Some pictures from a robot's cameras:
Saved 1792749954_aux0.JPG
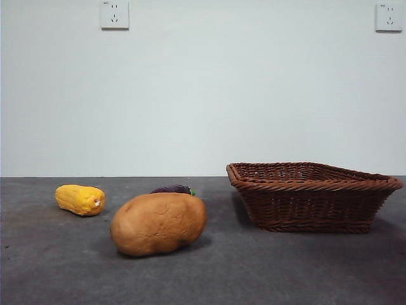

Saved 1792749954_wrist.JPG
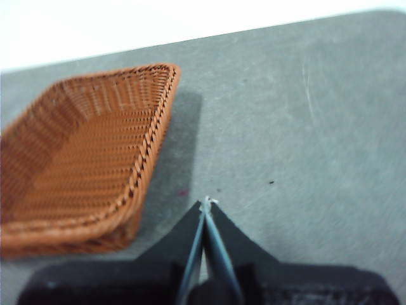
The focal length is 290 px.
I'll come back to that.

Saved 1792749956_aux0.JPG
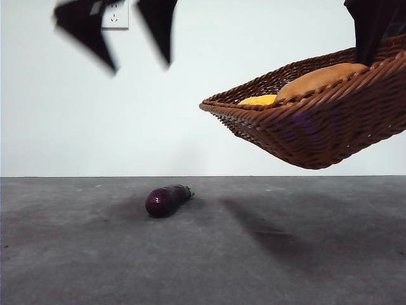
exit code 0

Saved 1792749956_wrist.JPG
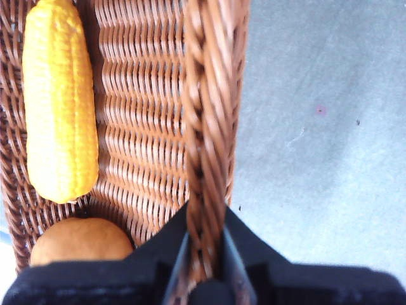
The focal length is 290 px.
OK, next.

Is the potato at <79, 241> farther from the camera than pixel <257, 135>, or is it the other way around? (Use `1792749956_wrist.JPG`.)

pixel <257, 135>

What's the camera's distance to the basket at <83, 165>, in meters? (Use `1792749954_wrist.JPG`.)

0.34

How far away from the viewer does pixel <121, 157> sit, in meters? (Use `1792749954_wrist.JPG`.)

0.34

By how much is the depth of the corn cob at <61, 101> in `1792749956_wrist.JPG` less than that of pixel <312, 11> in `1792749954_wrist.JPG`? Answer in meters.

0.48

